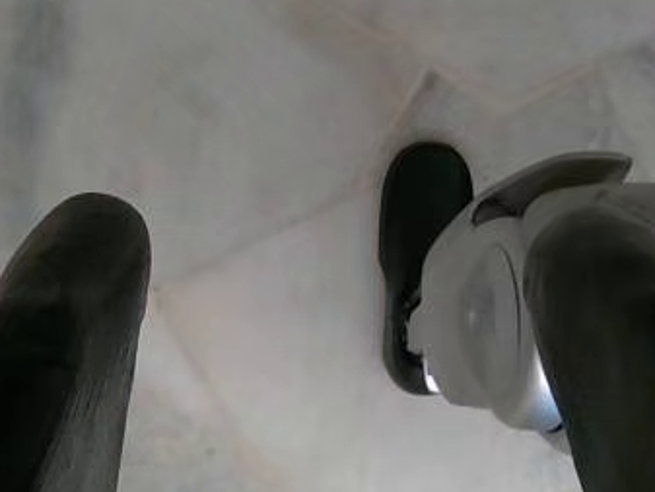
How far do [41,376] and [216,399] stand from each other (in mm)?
597

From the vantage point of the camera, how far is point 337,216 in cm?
61.6

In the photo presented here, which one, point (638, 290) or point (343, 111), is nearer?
point (638, 290)

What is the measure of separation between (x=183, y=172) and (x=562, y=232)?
53.2 cm

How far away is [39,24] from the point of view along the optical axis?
0.589 m

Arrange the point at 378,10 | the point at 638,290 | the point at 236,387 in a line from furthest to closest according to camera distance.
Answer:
the point at 236,387 > the point at 378,10 > the point at 638,290

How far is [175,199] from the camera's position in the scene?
615mm

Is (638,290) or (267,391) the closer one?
(638,290)

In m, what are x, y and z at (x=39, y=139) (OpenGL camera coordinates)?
(-0.229, 0.084, -0.610)

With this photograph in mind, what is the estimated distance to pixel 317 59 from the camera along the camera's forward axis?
590 millimetres

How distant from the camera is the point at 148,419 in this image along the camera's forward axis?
650 mm

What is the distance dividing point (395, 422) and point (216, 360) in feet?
0.505

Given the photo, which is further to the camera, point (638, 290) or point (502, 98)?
point (502, 98)

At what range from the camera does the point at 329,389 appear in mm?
645

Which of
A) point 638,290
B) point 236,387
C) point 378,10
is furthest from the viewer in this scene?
point 236,387

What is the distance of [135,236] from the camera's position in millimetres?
99

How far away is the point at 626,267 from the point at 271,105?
20.80 inches

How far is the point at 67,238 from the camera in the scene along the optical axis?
0.297ft

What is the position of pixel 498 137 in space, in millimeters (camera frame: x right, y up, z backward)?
(128, 83, -604)

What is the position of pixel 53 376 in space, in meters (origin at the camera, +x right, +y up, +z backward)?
(-0.023, -0.011, -0.065)

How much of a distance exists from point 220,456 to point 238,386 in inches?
2.50

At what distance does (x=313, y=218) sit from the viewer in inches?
24.25

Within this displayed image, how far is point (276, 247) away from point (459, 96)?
182 millimetres
